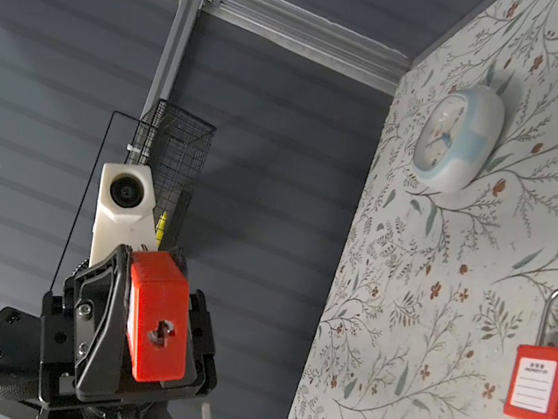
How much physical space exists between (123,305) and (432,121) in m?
0.432

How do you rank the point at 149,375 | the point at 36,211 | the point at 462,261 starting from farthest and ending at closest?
1. the point at 36,211
2. the point at 462,261
3. the point at 149,375

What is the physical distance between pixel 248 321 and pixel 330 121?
14.09 inches

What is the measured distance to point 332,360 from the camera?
2.084 ft

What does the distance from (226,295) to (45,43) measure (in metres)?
0.488

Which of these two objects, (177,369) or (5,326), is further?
(5,326)

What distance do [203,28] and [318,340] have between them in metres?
0.526

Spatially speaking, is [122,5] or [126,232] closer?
[126,232]

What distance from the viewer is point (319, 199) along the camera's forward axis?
0.819 meters

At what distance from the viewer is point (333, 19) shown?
806 millimetres

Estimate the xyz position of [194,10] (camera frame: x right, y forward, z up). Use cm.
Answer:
(-14.8, 77.9, 30.3)

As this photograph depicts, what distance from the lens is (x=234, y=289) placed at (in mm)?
766

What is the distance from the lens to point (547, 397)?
28.3cm

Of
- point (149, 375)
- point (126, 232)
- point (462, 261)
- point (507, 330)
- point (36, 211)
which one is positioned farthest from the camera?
point (36, 211)

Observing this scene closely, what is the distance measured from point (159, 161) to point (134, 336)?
2.009 ft

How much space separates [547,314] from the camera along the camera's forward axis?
324mm

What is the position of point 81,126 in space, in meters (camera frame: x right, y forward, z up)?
(-0.330, 0.727, 0.126)

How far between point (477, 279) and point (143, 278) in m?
0.340

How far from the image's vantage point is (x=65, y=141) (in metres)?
0.718

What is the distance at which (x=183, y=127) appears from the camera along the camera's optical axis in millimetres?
757

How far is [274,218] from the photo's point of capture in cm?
79.6

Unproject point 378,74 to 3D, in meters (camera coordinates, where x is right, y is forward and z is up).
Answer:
(0.161, 0.847, 0.211)

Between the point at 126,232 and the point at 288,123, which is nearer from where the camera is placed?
the point at 126,232
